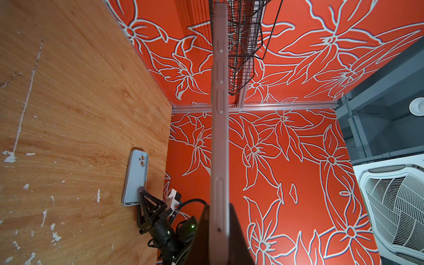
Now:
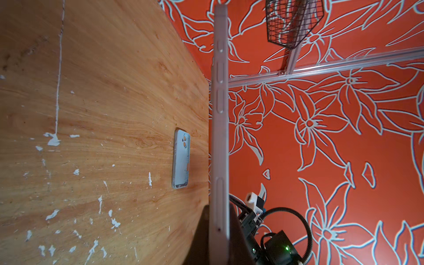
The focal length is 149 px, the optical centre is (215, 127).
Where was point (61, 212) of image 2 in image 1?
[5, 223]
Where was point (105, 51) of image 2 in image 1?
[71, 82]
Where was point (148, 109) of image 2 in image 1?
[106, 130]
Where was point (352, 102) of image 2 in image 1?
[284, 135]
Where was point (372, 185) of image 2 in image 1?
[295, 202]
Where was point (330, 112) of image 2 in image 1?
[269, 141]
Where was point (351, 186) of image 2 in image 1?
[281, 203]
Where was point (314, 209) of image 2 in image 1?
[254, 224]
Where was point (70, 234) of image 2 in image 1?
[10, 244]
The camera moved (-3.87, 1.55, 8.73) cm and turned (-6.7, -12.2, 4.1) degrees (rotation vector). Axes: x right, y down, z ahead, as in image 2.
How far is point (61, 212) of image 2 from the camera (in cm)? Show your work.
Same point in image 1: (5, 223)
Lens distortion: small, but non-square pixels can throw off triangulation
Estimated depth ≈ 17.3 cm
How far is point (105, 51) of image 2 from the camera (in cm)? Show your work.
Same point in image 1: (71, 82)
Lens distortion: small, but non-square pixels can throw off triangulation
Estimated depth ≈ 23.9 cm
